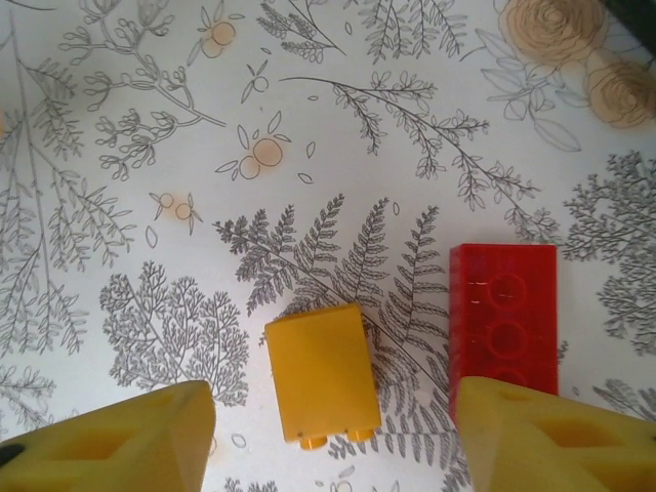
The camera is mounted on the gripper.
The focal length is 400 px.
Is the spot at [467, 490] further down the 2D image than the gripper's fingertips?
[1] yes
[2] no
[1]
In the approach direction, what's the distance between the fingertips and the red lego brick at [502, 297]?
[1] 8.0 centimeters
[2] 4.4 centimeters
[2]
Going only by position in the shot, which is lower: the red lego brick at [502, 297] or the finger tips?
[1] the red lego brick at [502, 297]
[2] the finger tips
[2]
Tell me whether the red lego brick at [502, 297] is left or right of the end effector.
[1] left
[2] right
[2]
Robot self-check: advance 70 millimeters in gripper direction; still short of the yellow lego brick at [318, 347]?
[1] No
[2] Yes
[1]
